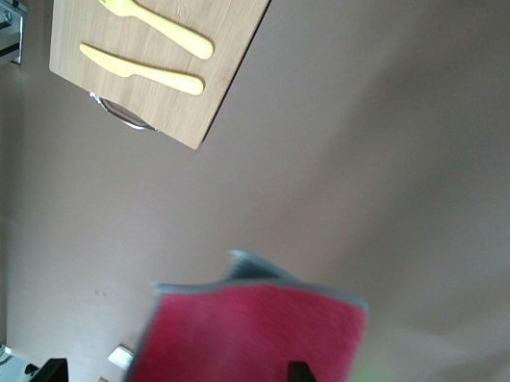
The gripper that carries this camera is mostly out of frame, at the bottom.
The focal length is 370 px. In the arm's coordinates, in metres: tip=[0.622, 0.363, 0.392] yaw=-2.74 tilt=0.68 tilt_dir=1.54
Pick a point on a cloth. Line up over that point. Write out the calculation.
Cloth: pixel (242, 375)
Going straight down, the gripper lands at: (180, 368)
Offset right in the picture ≈ 0.026 m
Offset up in the picture ≈ 0.001 m
Picture right, in the arm's axes = (cos(yaw), sin(yaw)) = (cos(-2.74), sin(-2.74)) = (-0.920, -0.391)
Picture up, in the arm's axes = (-sin(yaw), cos(yaw)) = (0.391, -0.920)
Move = offset right * picture right + offset up * picture up = 0.026 * (-0.920, -0.391) + 0.001 * (0.391, -0.920) = (-0.024, -0.011) m
New position = tip + move = (0.622, 0.363) + (-0.024, -0.011) = (0.598, 0.352) m
Distance to move = sqrt((-0.024)^2 + (-0.011)^2) = 0.026 m
Lined up before the move (within 0.02 m)? 0.026 >= 0.02, so no
